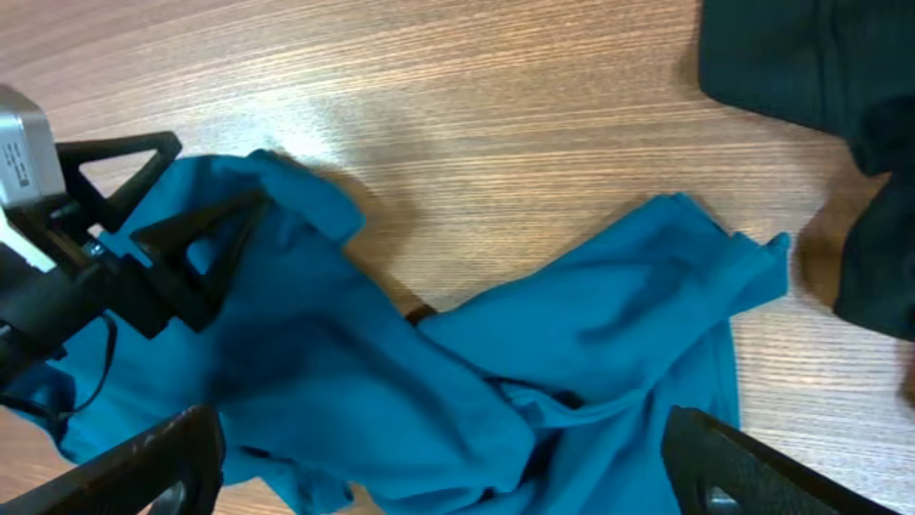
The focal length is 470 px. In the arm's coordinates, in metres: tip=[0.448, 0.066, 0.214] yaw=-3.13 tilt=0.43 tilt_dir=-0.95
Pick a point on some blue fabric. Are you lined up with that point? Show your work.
Blue fabric: pixel (488, 412)
Going straight down, the gripper lands at: (537, 287)
Offset right in the image ≈ -0.027 m
Offset up in the image ≈ -0.077 m
Image right, in the arm's axes = (cos(yaw), sin(yaw)) = (cos(-3.13), sin(-3.13)) = (-1.000, -0.012)
Image up, in the arm's axes = (-sin(yaw), cos(yaw)) = (0.012, -1.000)
Move = offset right × image right + offset up × image up = -0.027 × (-1.000, -0.012) + (-0.077) × (0.012, -1.000) = (0.026, 0.077) m
Target = tip + move = (0.448, 0.066) + (0.026, 0.077) = (0.474, 0.143) m
Length of the move = √(0.026² + 0.077²) = 0.081 m
Lined up (within 0.02 m)? 0.081 ≥ 0.02, so no
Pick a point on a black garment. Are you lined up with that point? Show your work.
Black garment: pixel (805, 59)
Going straight down, the gripper lands at: (537, 287)
Offset right in the image ≈ 0.134 m
Offset up in the image ≈ 0.125 m
Image right, in the arm's axes = (cos(yaw), sin(yaw)) = (cos(-3.13), sin(-3.13)) = (-1.000, -0.012)
Image up, in the arm's axes = (-sin(yaw), cos(yaw)) = (0.012, -1.000)
Move = offset right × image right + offset up × image up = 0.134 × (-1.000, -0.012) + 0.125 × (0.012, -1.000) = (-0.133, -0.127) m
Target = tip + move = (0.448, 0.066) + (-0.133, -0.127) = (0.315, -0.061) m
Length of the move = √((-0.133)² + (-0.127)²) = 0.184 m
Lined up (within 0.02 m)? 0.184 ≥ 0.02, so no
